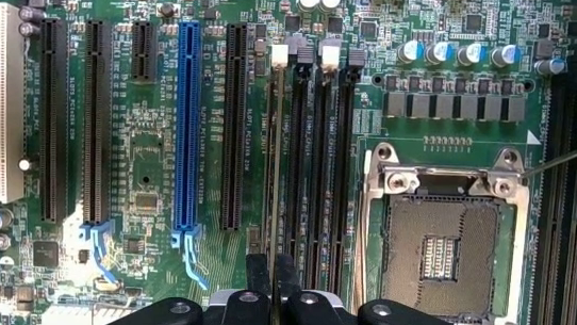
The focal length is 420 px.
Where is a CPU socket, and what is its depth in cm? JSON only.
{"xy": [442, 250], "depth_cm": 18.8}
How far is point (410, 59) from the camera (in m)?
0.178
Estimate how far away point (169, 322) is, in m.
0.096
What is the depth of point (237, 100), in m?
0.182
